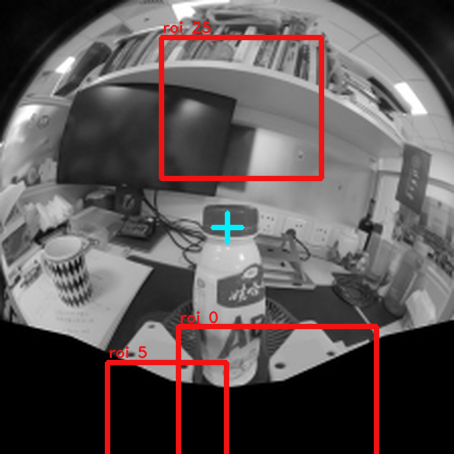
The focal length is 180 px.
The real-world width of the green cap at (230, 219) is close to 0.7 inches.
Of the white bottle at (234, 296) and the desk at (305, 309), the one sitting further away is the desk.
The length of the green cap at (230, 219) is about 1.2 inches.
